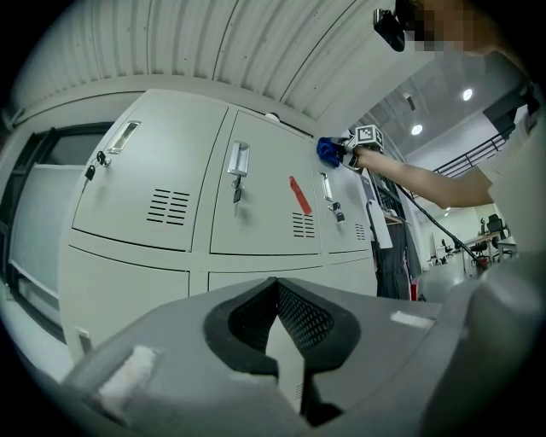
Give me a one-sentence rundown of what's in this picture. A fisheye wrist view shows a gripper in front of pale metal lockers with keys in their locks, while a person at the right reaches toward them with a handheld device and something blue.
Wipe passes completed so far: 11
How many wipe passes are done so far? 11 wipe passes have been completed so far.
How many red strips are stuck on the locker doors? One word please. One
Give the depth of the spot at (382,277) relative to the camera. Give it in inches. 30.9 inches
